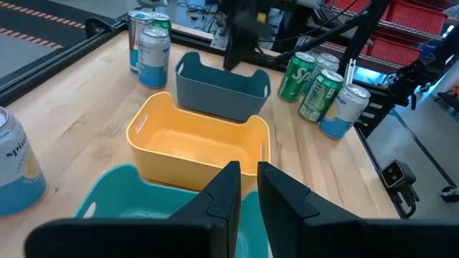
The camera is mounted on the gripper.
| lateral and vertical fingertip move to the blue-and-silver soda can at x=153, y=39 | left 0.169 meters, up 0.070 meters |
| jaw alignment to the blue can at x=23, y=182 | left 0.245 meters, down 0.087 meters |
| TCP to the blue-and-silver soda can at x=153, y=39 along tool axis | 0.408 meters |
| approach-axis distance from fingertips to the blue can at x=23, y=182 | 0.126 meters |
